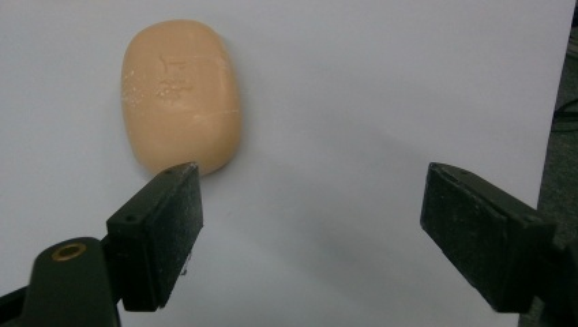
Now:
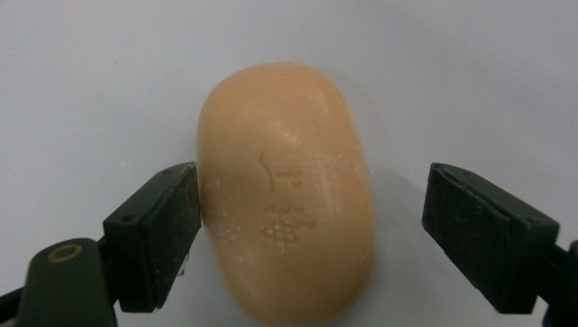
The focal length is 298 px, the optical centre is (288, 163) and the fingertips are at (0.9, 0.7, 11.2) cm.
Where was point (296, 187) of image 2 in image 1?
[181, 70]
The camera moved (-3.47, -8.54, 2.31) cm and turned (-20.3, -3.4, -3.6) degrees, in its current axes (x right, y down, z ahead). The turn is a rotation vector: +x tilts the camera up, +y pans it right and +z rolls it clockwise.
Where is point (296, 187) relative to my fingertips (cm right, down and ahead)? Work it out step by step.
In image 1: (181, 70)
Lens distortion: small
Without the rotation = (181, 70) rotated by (20.3, 3.4, 3.6) degrees = (192, -71)
Disparity in y = -71 − 187 = -258 px
Pixels from centre = -71 − 163 = -234 px
Depth = (focal length × move down − pixels from centre × move ahead) ÷ disparity = (298 × (-8.54) − (-234) × 2.31) ÷ (-258) = (-2544.92 − (-540.54)) ÷ (-258) = -2004.38 ÷ (-258) = 7.8 cm
Right of the camera = (x − centre x) × depth ÷ focal length = (296 − 288) × 7.8 ÷ 298 = 0.2 cm
Down from the camera = (y − centre y) × depth ÷ focal length = (187 − 163) × 7.8 ÷ 298 = 0.6 cm
From the fingertips = (right, down, depth) − fingertips = (0.2, 0.6, 7.8) − (0.9, 0.7, 11.2) = (-0.7, -0.1, -3.4) cm
Between the fingers? maybe
